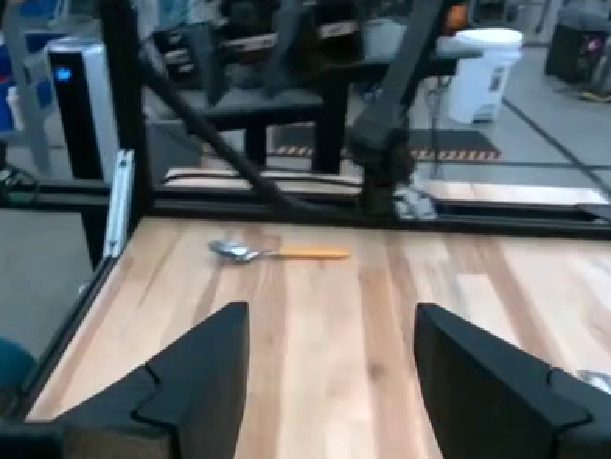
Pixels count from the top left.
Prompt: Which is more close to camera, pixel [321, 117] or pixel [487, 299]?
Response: pixel [487, 299]

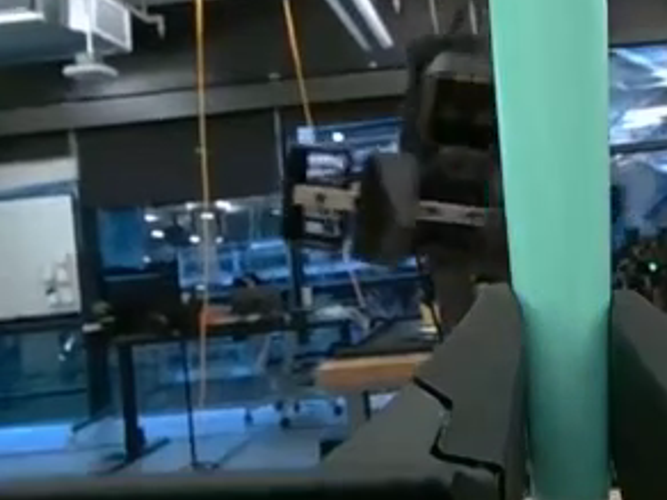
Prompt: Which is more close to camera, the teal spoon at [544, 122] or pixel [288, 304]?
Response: teal spoon at [544, 122]

